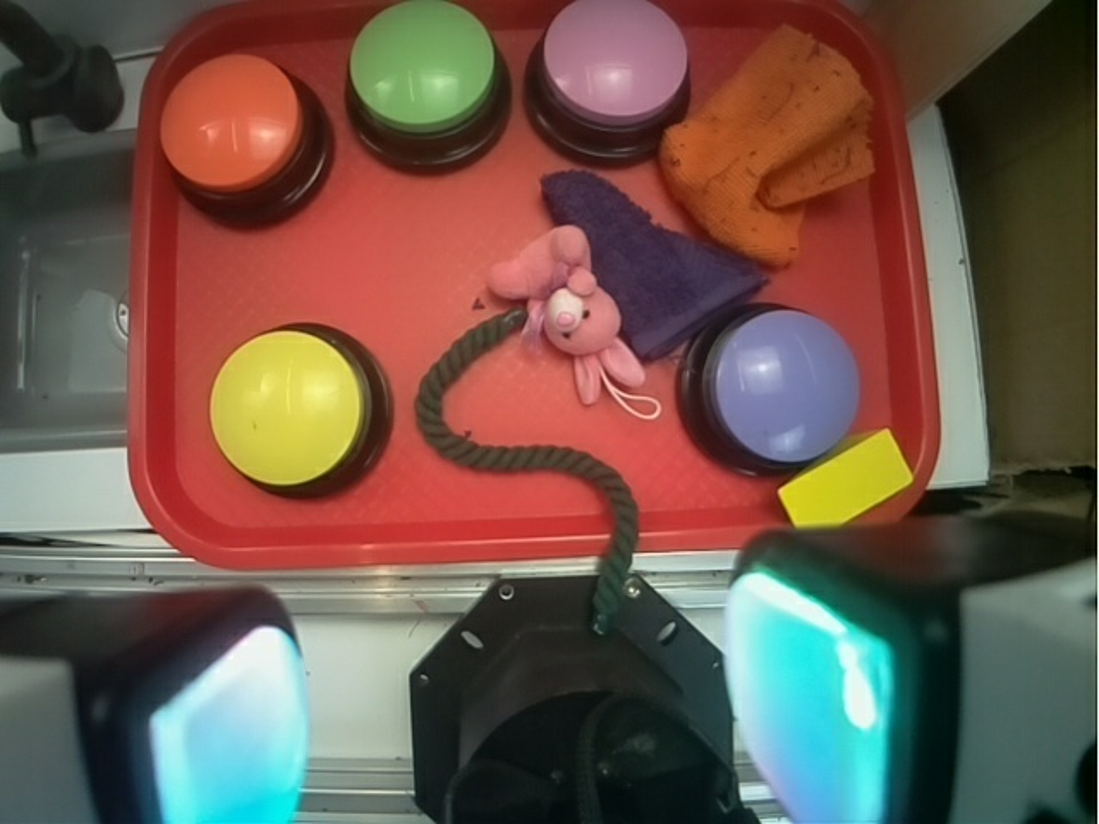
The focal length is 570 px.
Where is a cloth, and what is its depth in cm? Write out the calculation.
Location: (768, 141)
Opposite edges: (700, 226), (855, 70)
Apparent size = √((855 - 700)² + (226 - 70)²) = 220 px
Actual size ≈ 9.6 cm
Distance from the camera = focal length · actual size / apparent size = 570 · 9.6 / 220 = 24.9 cm
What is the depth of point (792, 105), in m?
0.249
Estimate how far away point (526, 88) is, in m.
0.289
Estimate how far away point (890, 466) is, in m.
0.269
